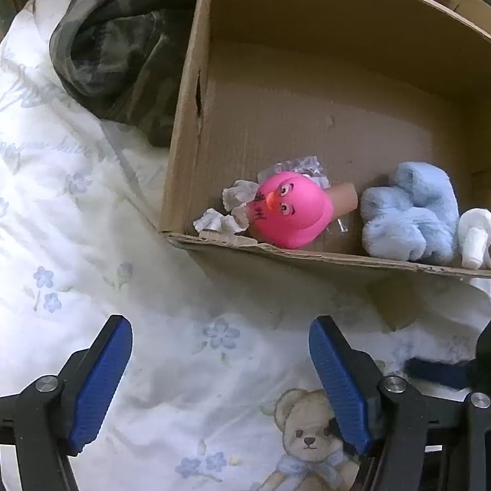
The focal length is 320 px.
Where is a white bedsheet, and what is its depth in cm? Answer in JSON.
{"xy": [63, 189], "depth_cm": 21.9}
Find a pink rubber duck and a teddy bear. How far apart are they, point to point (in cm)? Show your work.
Pink rubber duck: pixel (291, 210), depth ≈ 15.9 cm
Teddy bear: pixel (309, 485), depth ≈ 16.6 cm
Gap in the image plane ≈ 18.7 cm
Depth gap = 16.6 - 15.9 = 0.7 cm
Straight-line distance = √(gap in the image plane² + depth gap²) = √(18.7² + 0.7²) = 18.7 cm
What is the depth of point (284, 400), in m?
0.191
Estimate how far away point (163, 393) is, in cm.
18.5
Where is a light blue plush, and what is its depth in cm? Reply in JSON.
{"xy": [410, 217], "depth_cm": 17.6}
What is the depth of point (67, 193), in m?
0.218
